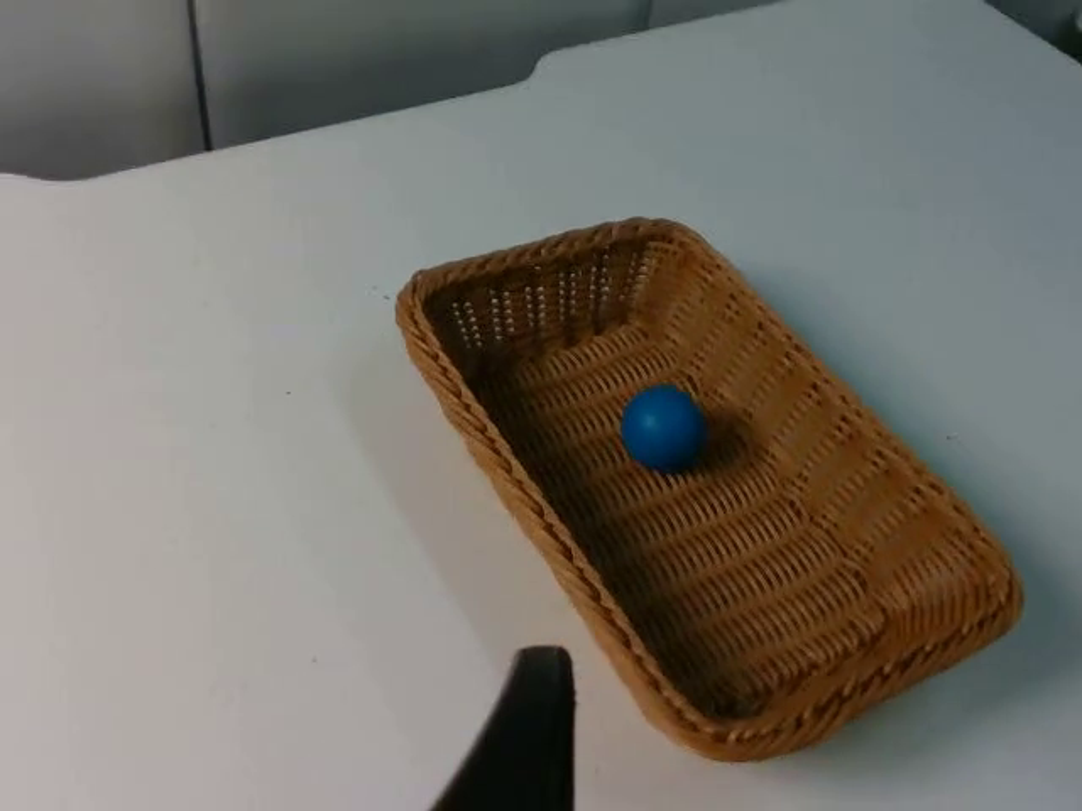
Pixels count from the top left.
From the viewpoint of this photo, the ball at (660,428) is 0.524 m away.
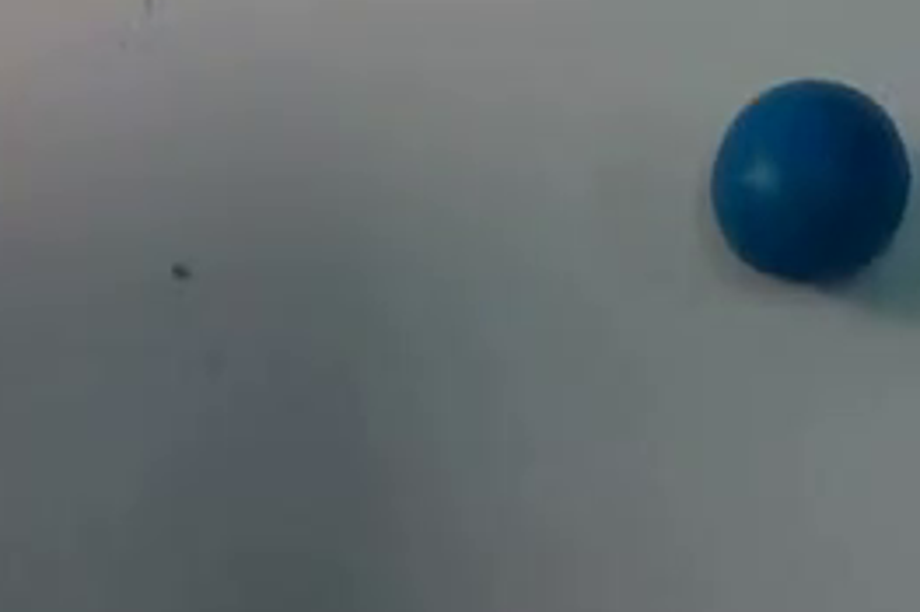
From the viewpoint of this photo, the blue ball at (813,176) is 0.443 m away.
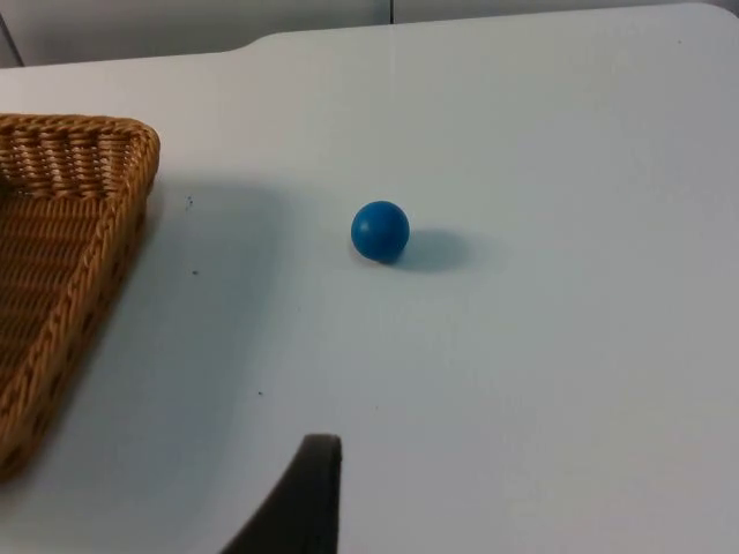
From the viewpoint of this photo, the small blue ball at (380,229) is 0.502 m away.
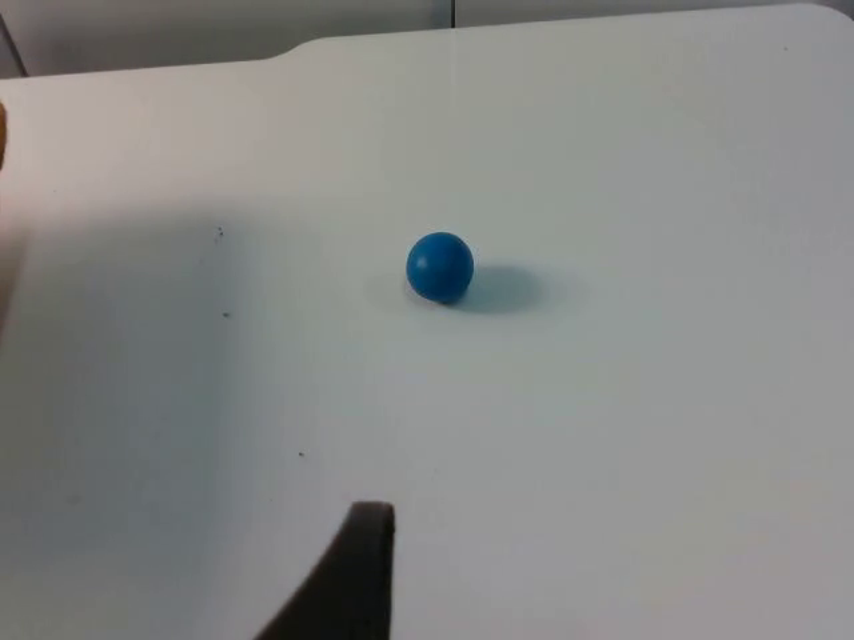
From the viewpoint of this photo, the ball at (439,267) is 0.502 m away.
